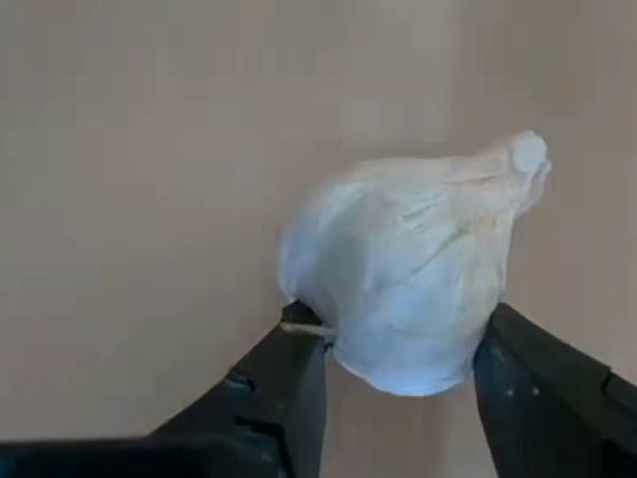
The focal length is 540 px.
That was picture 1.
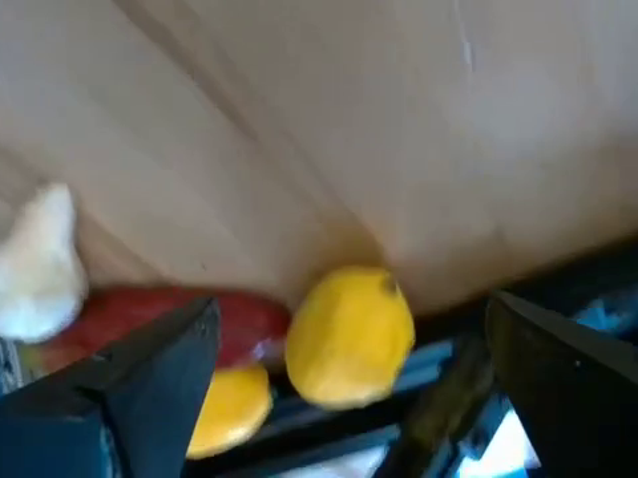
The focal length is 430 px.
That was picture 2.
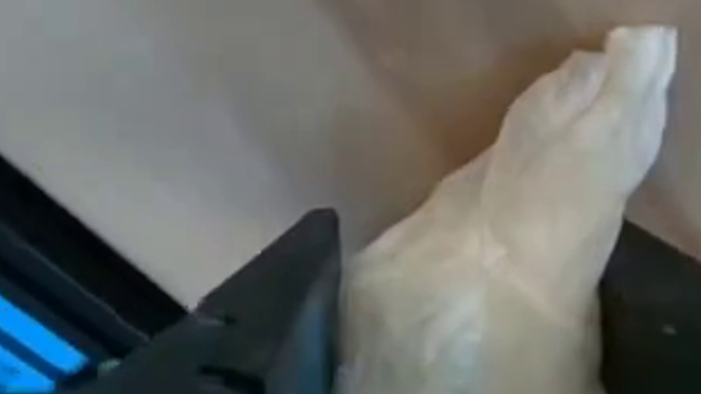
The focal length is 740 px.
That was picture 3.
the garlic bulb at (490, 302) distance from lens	84 mm
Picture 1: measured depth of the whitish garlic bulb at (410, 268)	91 mm
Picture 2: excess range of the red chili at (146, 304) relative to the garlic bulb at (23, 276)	30 mm
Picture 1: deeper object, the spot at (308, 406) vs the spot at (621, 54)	the spot at (621, 54)
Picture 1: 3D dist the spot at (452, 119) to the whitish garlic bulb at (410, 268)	63 mm
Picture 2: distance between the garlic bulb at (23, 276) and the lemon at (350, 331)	127 mm
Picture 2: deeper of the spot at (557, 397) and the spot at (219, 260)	the spot at (219, 260)
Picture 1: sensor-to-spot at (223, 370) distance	132 mm
